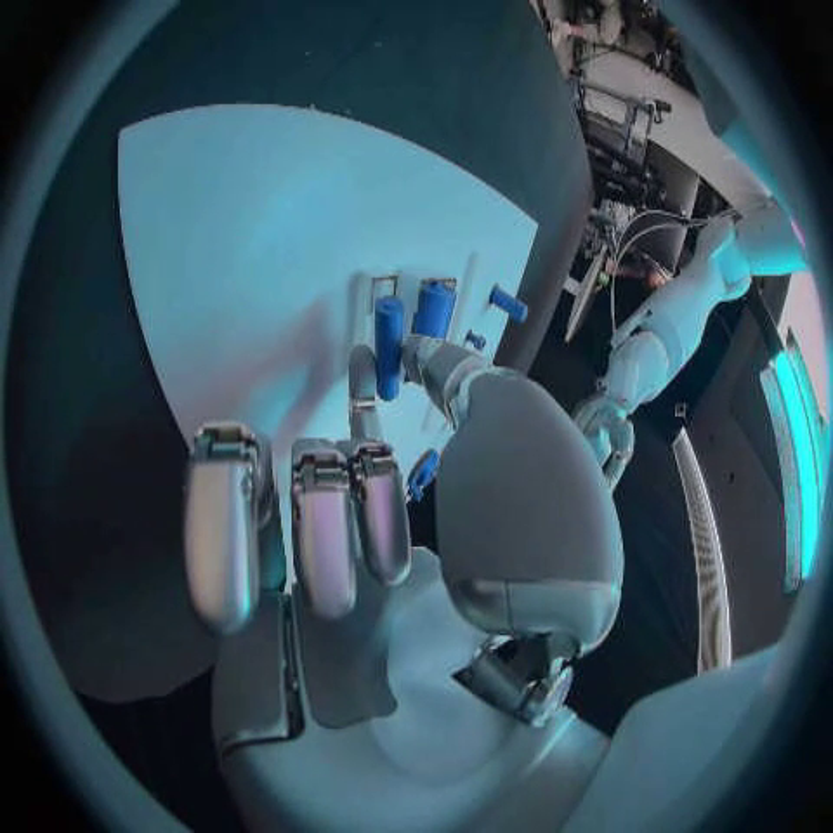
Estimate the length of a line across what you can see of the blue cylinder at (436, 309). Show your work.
Physical size ≈ 2.4 cm
Edges: (418, 305), (452, 314)
Size in pixels = √((452 - 418)² + (314 - 305)²) = 35 px
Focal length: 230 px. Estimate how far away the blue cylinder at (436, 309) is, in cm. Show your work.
Distance = focal length × physical size / size in pixels = 230 × 2.4 / 35 = 15.8 cm
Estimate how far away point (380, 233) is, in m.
0.122
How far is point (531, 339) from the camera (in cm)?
53.5
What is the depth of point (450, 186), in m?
0.136
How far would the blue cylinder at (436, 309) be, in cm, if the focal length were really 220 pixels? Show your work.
Distance = focal length × physical size / size in pixels = 220 × 2.4 / 35 = 15.1 cm
